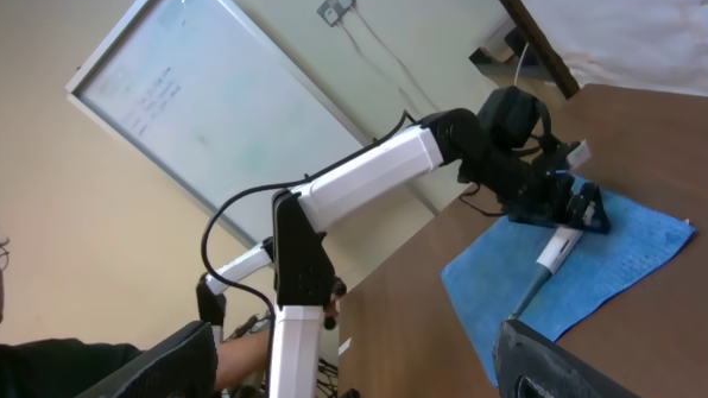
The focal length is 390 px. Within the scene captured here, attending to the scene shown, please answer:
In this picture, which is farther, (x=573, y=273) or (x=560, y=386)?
(x=573, y=273)

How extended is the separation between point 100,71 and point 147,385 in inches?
64.90

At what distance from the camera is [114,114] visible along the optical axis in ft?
4.687

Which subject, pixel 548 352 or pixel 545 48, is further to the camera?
pixel 545 48

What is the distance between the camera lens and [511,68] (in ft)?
4.415

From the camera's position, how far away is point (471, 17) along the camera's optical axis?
163.6 cm

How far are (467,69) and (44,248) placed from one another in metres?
1.993

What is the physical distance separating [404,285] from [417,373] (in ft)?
0.803

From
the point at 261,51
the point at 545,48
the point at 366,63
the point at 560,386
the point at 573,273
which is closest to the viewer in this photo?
the point at 560,386

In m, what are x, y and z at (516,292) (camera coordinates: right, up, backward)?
(0.247, -0.143, -0.589)

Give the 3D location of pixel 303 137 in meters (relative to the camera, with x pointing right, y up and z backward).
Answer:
(-0.195, 0.239, -1.515)

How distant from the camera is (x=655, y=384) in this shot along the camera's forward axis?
37.7 centimetres

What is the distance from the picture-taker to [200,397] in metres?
0.089

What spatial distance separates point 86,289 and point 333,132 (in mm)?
1329

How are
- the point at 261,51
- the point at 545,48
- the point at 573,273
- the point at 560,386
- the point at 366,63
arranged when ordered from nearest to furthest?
the point at 560,386
the point at 573,273
the point at 545,48
the point at 261,51
the point at 366,63

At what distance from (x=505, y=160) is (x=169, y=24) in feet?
4.332

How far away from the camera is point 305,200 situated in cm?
45.4

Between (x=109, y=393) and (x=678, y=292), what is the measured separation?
1.765 feet

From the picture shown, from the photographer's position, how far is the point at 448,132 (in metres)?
0.481

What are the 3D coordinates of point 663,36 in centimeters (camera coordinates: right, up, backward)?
(45.1, 23.7, -56.7)

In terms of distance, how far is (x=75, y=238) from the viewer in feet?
5.475

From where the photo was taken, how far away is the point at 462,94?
172.7 cm
